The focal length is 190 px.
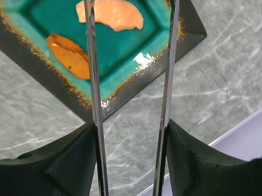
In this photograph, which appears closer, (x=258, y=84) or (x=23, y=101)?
(x=23, y=101)

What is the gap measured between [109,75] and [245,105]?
0.257 meters

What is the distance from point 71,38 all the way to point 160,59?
11.9 centimetres

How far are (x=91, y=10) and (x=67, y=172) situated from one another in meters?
0.193

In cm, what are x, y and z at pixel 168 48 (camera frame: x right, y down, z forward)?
(5.1, -6.7, 25.3)

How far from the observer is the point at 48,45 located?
221 millimetres

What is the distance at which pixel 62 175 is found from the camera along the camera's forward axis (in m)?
0.076

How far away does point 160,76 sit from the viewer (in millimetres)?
286

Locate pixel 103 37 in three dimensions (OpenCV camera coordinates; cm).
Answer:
(-3.5, -7.7, 24.1)

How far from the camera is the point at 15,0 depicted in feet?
0.676

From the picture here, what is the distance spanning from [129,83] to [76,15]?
10.8 centimetres

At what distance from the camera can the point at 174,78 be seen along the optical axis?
11.48 inches

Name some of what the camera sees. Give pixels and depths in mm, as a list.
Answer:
- teal tray [34,18]: 218 mm

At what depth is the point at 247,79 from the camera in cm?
31.7

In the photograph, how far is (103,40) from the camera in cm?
24.2

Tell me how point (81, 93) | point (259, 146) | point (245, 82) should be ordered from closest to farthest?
point (81, 93)
point (245, 82)
point (259, 146)

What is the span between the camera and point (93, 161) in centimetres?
12.5

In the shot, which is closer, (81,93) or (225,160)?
(225,160)
